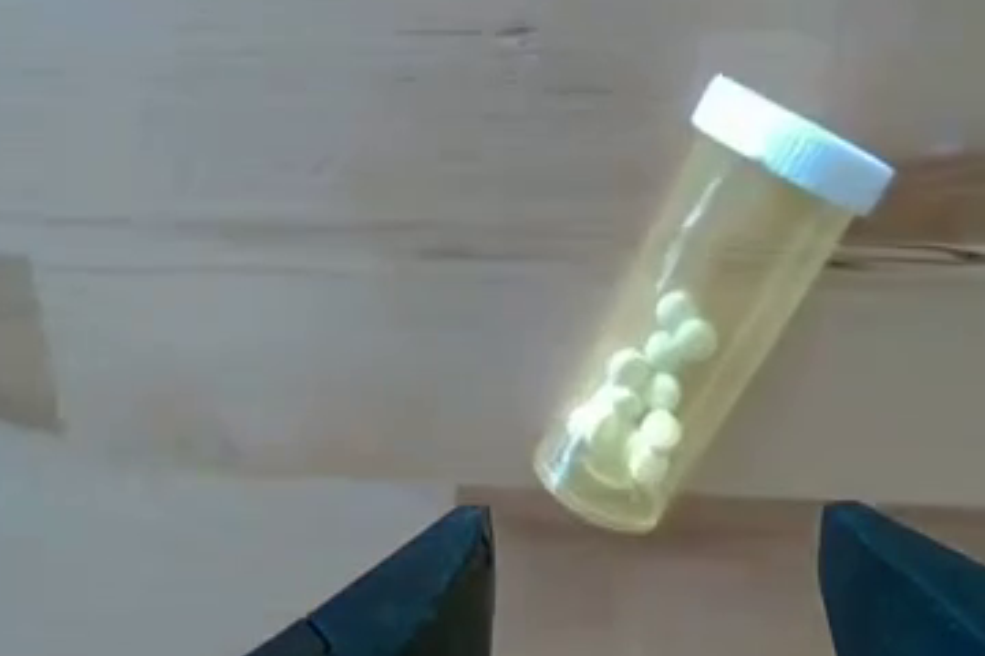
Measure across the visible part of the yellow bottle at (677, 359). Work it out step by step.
True span ≈ 7.1 cm
Endpoints: (592, 521), (806, 117)
Span in the image = √((806 − 592)² + (521 − 117)²) = 457 px
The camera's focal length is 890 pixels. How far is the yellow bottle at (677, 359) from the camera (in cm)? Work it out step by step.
Distance = focal length × true span / span in the image = 890 × 7.1 / 457 = 13.8 cm
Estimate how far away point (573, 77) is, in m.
0.13
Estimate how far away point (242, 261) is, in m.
0.14
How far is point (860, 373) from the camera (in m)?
0.14
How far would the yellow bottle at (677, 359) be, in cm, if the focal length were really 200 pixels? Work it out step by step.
Distance = focal length × true span / span in the image = 200 × 7.1 / 457 = 3.1 cm
